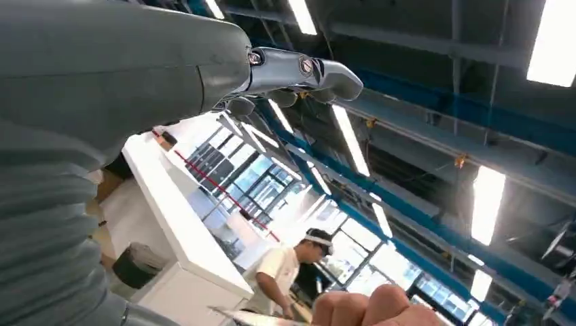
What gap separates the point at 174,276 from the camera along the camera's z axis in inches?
17.31
